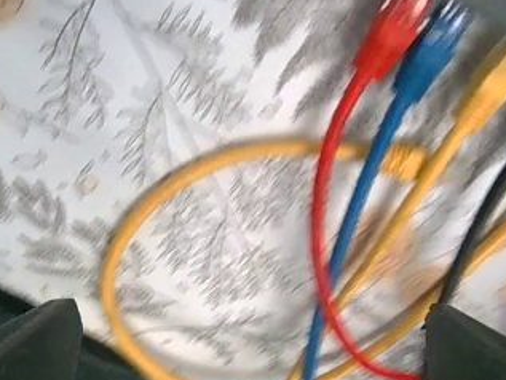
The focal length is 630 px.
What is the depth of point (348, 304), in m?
0.29
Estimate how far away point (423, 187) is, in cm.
24.1
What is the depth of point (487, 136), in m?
0.25
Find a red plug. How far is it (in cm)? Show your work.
Location: (401, 18)
Edge pixels: (374, 20), (410, 45)
Apparent span = sqrt((410 - 374)**2 + (45 - 20)**2) = 44 px
True span ~ 1.4 cm
Distance from the camera = focal length * true span / apparent span = 630 * 1.4 / 44 = 20.0 cm
